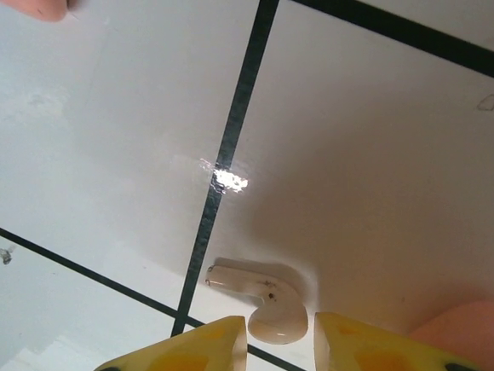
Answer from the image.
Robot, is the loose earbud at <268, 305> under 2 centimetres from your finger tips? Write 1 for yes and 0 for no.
1
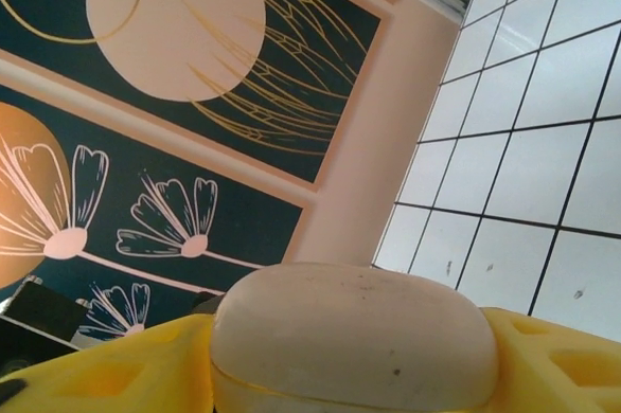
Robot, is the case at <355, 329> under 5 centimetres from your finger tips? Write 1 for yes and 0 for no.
1
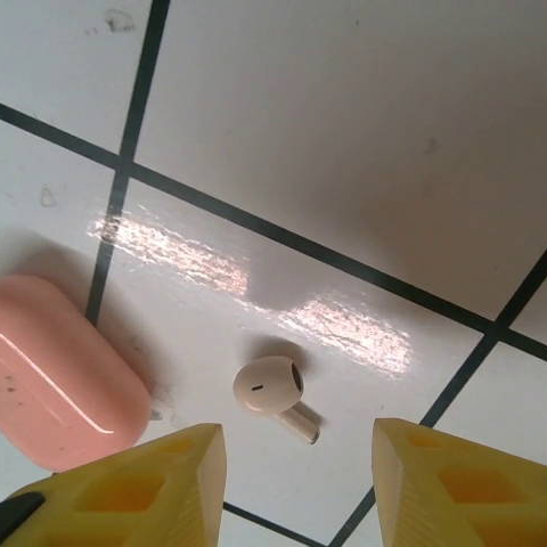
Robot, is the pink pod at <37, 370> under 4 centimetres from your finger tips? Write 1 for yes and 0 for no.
0
